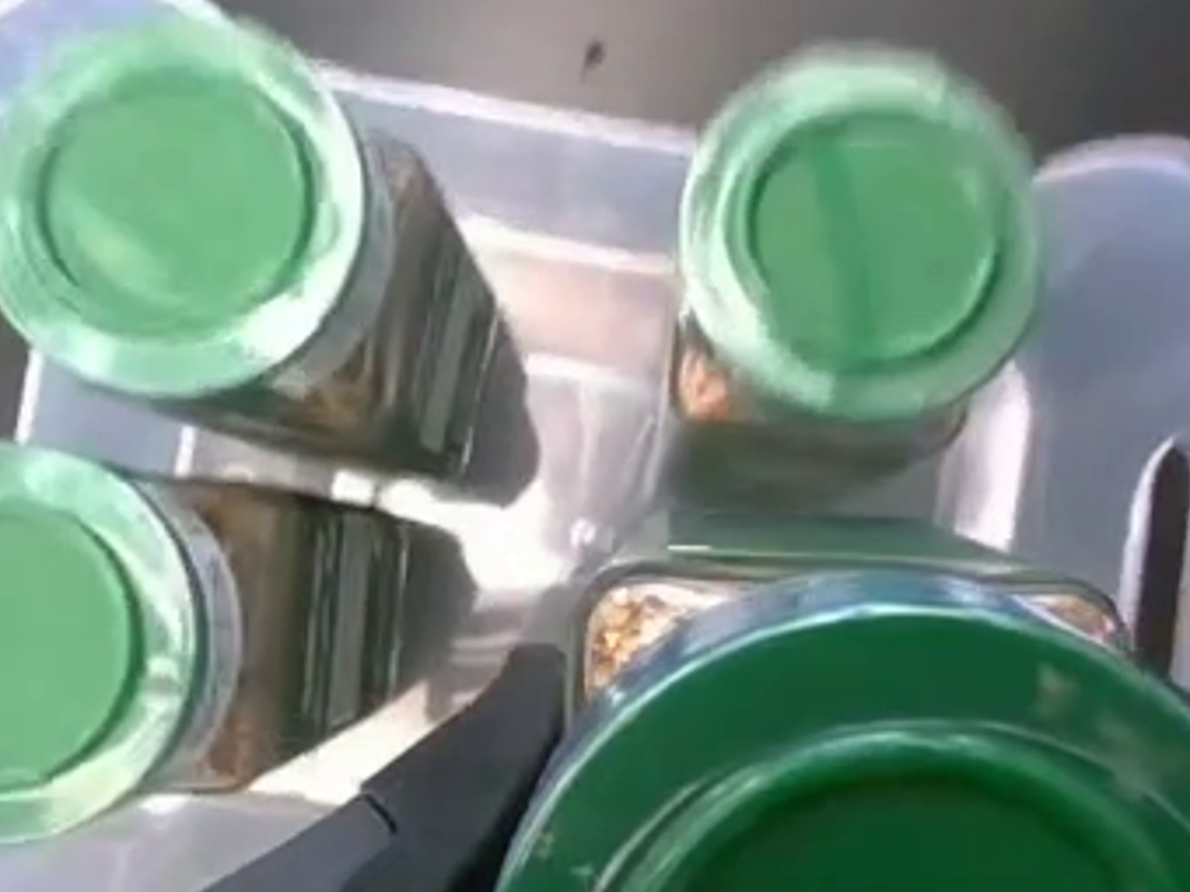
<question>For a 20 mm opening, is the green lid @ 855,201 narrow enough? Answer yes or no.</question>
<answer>No.</answer>
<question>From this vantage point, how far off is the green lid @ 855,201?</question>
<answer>The z-distance from the camera to the green lid @ 855,201 is 5.3 in.</answer>
